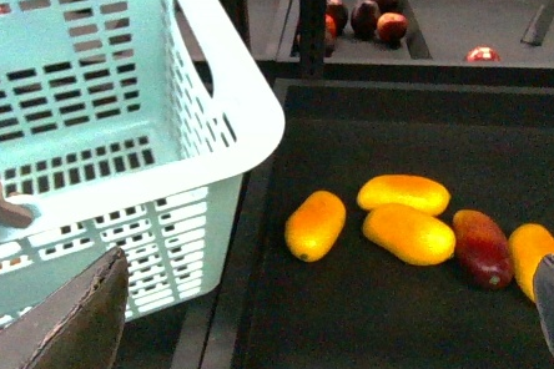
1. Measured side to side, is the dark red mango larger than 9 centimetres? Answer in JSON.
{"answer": false}
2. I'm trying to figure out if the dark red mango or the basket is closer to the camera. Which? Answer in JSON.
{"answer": "basket"}
